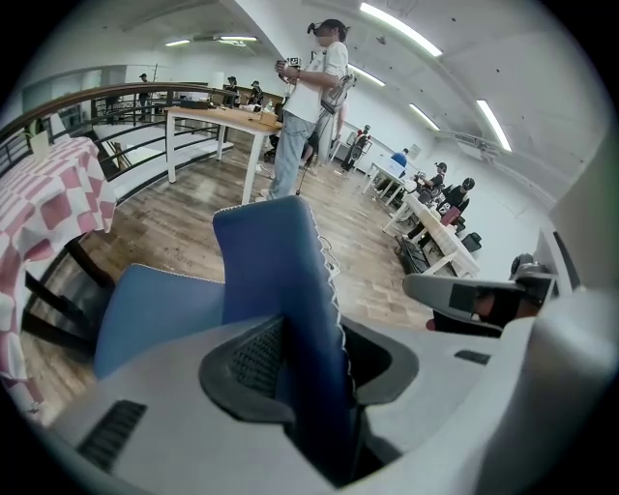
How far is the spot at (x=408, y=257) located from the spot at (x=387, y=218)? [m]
1.491
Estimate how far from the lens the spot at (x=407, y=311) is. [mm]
1303
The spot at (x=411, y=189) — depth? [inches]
142.2
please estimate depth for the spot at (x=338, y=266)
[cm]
132.3
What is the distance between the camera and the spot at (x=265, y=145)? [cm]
280.6
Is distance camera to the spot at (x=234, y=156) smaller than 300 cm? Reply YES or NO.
YES
